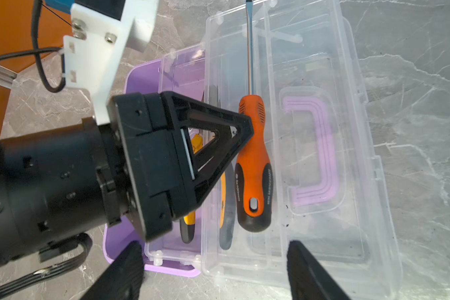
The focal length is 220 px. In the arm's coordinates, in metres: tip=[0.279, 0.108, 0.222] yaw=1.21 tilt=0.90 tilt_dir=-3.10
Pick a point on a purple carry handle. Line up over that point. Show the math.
Purple carry handle: pixel (315, 193)
Spot straight below the gripper: (261, 233)
Error right in the image ≈ 0.036 m
Error up in the image ≈ 0.031 m
Image right, in the arm's axes = (cos(yaw), sin(yaw)) = (cos(1.21), sin(1.21)) = (0.353, 0.936)
Image up, in the arm's axes = (-sin(yaw), cos(yaw)) = (-0.936, 0.353)
Move = error right × image right + error up × image up = 0.036 × (0.353, 0.936) + 0.031 × (-0.936, 0.353) = (-0.016, 0.045) m
New position = tip + move = (0.279, 0.108) + (-0.016, 0.045) = (0.263, 0.153) m
Distance to move = √((-0.016)² + 0.045²) = 0.048 m
Lined up to begin with (within 0.02 m)? 0.048 ≥ 0.02, so no
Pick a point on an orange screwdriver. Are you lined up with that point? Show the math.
Orange screwdriver: pixel (253, 169)
Spot straight below the gripper: (261, 233)
Error right in the image ≈ -0.001 m
Error up in the image ≈ 0.041 m
Image right, in the arm's axes = (cos(yaw), sin(yaw)) = (cos(1.21), sin(1.21)) = (0.353, 0.936)
Image up, in the arm's axes = (-sin(yaw), cos(yaw)) = (-0.936, 0.353)
Move = error right × image right + error up × image up = -0.001 × (0.353, 0.936) + 0.041 × (-0.936, 0.353) = (-0.039, 0.014) m
New position = tip + move = (0.279, 0.108) + (-0.039, 0.014) = (0.240, 0.122) m
Distance to move = √((-0.039)² + 0.014²) = 0.041 m
Lined up (within 0.02 m)? 0.041 ≥ 0.02, so no
